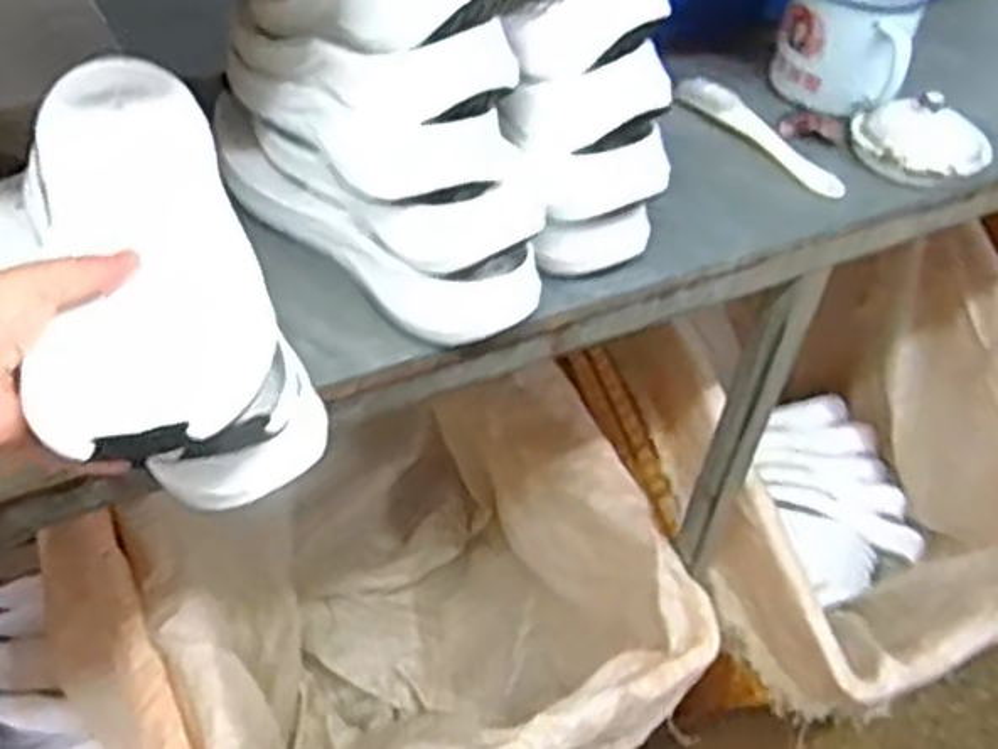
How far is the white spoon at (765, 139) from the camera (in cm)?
79.8
